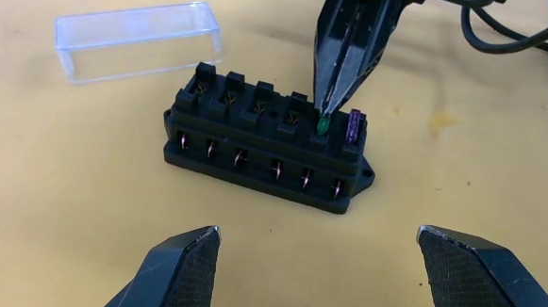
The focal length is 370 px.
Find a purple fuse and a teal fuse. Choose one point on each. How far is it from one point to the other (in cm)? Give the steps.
Purple fuse: at (355, 125), depth ≈ 16.7 cm
Teal fuse: at (321, 125), depth ≈ 17.1 cm
Difference across the image ≈ 1.5 cm
Depth difference = 17.1 - 16.7 = 0.4 cm
Total distance = sqrt(difference across the image^2 + depth difference^2) = sqrt(1.5^2 + 0.4^2) = 1.6 cm
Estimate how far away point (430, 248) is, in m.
0.10
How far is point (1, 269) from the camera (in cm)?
14.9
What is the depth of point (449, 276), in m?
0.08
